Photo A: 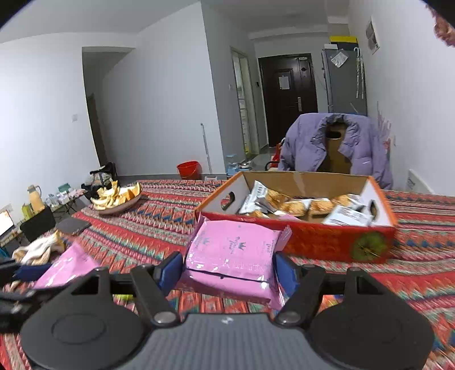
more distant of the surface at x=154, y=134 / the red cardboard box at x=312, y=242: The surface at x=154, y=134
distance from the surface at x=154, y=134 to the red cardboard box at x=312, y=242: 3.4 metres
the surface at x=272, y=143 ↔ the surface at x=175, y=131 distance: 2.5 metres
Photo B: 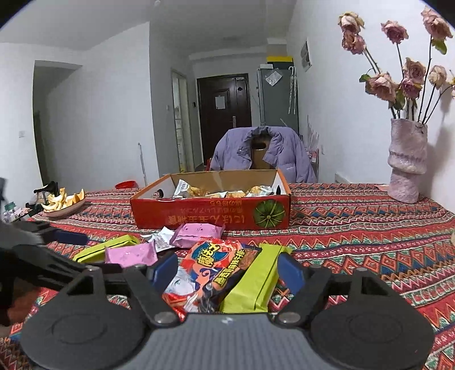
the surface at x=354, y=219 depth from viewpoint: 0.4 metres
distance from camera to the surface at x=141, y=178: 2.9 metres
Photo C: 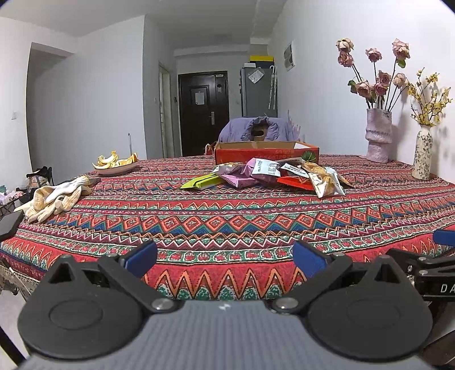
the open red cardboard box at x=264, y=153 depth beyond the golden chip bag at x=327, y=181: 0.2 metres
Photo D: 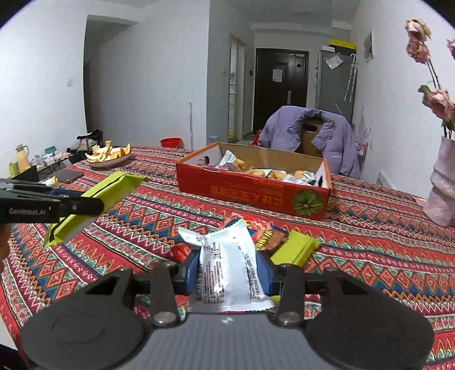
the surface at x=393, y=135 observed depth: 1.0 metres
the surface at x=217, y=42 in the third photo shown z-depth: 3.8 metres
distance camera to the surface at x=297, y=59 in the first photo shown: 3.5 metres
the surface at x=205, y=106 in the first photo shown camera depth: 2.6 metres
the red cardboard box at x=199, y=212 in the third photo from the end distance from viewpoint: 0.4 metres
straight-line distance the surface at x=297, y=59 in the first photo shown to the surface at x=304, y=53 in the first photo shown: 0.2 metres
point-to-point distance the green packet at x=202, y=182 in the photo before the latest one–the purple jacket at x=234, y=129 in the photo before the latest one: 1.1 metres
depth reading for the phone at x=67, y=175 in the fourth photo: 0.6 metres
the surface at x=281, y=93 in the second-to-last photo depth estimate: 2.8 metres
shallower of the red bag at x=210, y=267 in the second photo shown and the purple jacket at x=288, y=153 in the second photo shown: The red bag
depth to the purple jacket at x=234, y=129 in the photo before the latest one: 1.5 metres
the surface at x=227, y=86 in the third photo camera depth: 4.6 metres
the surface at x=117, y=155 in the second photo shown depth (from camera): 2.8 metres
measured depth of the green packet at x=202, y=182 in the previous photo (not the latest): 0.5 metres
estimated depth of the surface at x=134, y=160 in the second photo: 2.8 metres
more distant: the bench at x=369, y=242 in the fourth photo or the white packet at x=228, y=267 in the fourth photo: The bench
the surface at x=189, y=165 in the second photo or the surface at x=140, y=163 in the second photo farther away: The surface at x=189, y=165 in the second photo
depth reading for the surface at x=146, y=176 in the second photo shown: 2.9 metres
